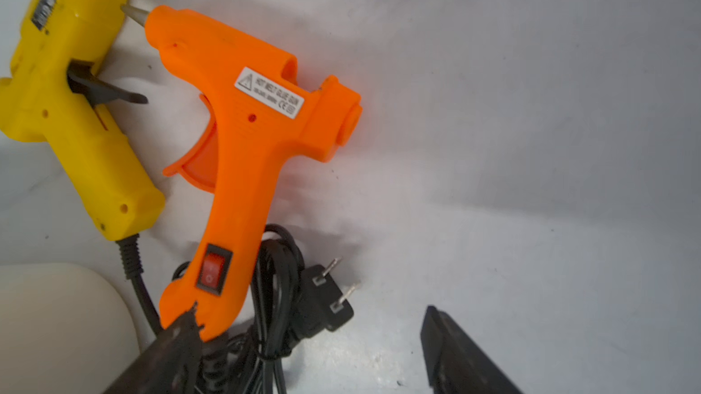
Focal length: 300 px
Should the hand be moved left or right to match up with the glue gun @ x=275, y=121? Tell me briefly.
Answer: Should be left.
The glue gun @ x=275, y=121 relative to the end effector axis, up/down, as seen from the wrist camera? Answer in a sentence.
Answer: You need 1.9 inches up.
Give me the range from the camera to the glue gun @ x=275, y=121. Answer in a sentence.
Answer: It's roughly 4.4 inches from the lens.
